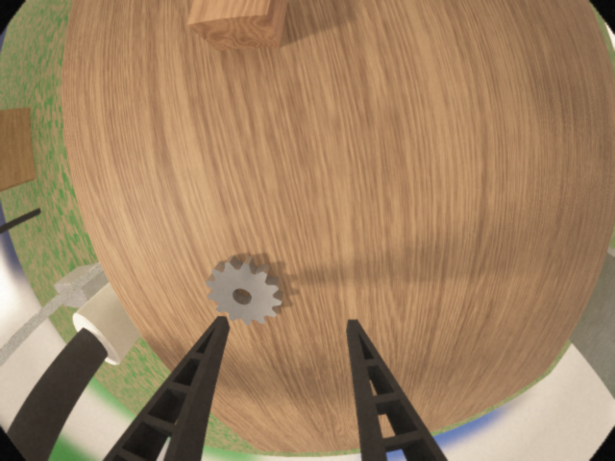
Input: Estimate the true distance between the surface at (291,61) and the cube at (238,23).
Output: about 38 mm
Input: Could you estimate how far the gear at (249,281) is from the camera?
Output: about 134 mm
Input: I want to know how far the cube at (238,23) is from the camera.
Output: about 65 mm
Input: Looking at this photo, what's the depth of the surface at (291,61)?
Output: about 97 mm
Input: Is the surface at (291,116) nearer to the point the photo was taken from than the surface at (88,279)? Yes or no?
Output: yes
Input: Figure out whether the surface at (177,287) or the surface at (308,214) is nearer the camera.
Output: the surface at (308,214)
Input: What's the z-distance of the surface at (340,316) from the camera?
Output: about 155 mm
